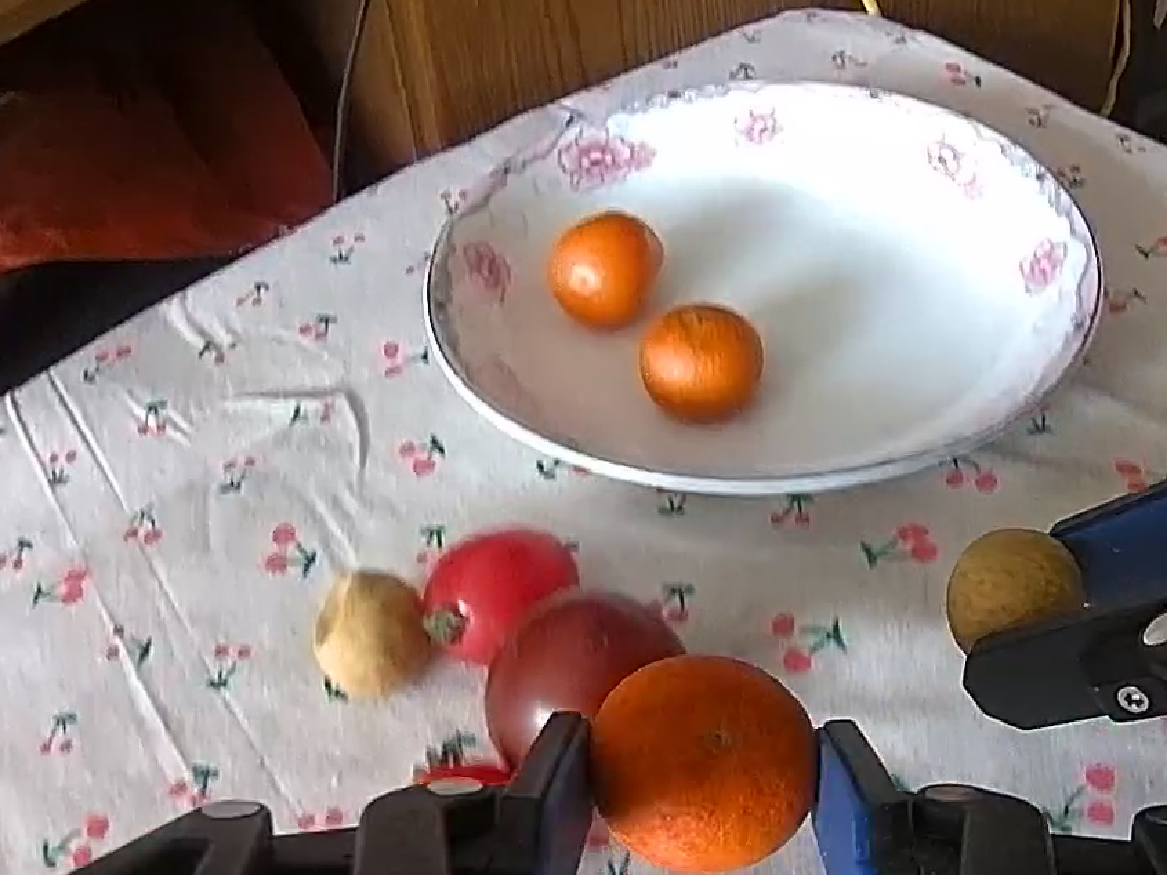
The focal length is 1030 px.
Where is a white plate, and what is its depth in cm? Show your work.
Location: (914, 268)
Endpoints: (427, 289), (1100, 289)
Size in pixels = 1100 - 427 = 673 px
Real size: about 17.8 cm
Distance = focal length * real size / size in pixels = 1030 * 17.8 / 673 = 27.2 cm
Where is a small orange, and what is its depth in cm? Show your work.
Location: (699, 748)
Endpoints: (702, 656), (702, 871)
Size in pixels = 871 - 656 = 215 px
Real size: about 3.1 cm
Distance = focal length * real size / size in pixels = 1030 * 3.1 / 215 = 14.9 cm
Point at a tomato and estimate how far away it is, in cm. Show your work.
Location: (477, 592)
Endpoints: (433, 637), (549, 534)
Size in pixels = sqrt((549 - 433)^2 + (637 - 534)^2) = 155 px
Real size: about 3.4 cm
Distance = focal length * real size / size in pixels = 1030 * 3.4 / 155 = 22.6 cm
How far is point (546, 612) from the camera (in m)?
0.19
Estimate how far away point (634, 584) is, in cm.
23.9
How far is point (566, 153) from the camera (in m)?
0.32
